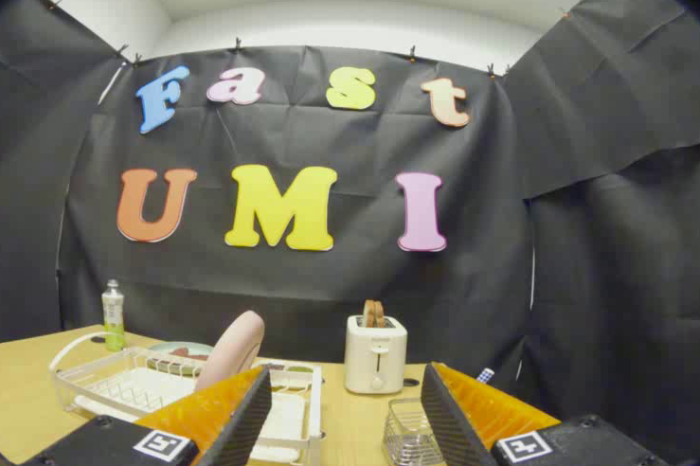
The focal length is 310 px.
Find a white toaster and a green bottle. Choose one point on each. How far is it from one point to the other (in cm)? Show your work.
White toaster: at (375, 354), depth ~ 57.1 cm
Green bottle: at (114, 315), depth ~ 58.4 cm
Difference across the image ~ 65.5 cm
Depth difference = 58.4 - 57.1 = 1.3 cm
Distance = sqrt(difference across the image**2 + depth difference**2) = sqrt(65.5**2 + 1.3**2) = 65.5 cm
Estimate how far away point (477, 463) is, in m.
0.063
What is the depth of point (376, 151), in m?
1.016
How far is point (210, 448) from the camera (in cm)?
6.9
